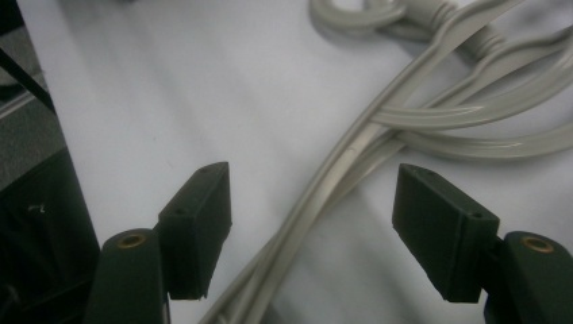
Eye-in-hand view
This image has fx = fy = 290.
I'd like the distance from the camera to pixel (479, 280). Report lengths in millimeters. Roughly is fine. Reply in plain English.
I'd say 67mm.
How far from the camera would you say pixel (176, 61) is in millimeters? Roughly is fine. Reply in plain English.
Somewhere near 174mm.
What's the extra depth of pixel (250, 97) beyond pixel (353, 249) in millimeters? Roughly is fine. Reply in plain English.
by 34mm
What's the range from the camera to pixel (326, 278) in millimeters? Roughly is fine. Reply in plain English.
That's 122mm.
